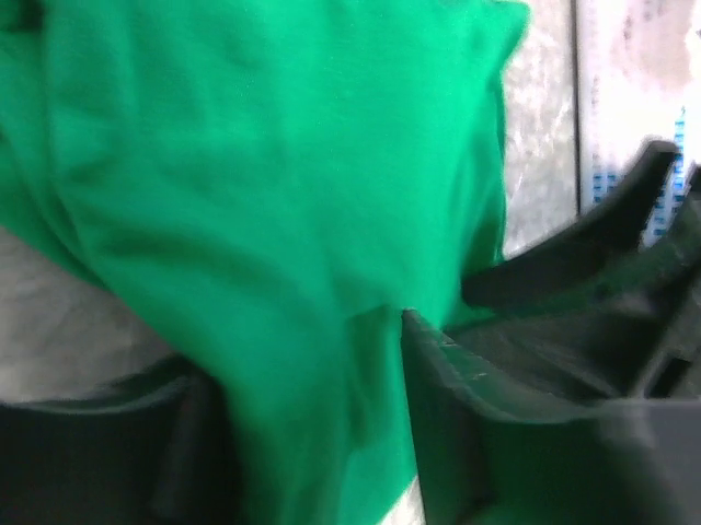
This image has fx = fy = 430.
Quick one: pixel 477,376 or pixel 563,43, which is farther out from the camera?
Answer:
Pixel 563,43.
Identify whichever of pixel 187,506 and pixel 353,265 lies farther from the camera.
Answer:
Pixel 353,265.
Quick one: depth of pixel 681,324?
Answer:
139 mm.
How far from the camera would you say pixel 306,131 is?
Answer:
126 mm.
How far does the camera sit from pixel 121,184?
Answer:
93 mm.
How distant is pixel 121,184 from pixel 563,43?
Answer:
439 mm.
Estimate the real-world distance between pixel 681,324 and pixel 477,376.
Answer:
99 mm.
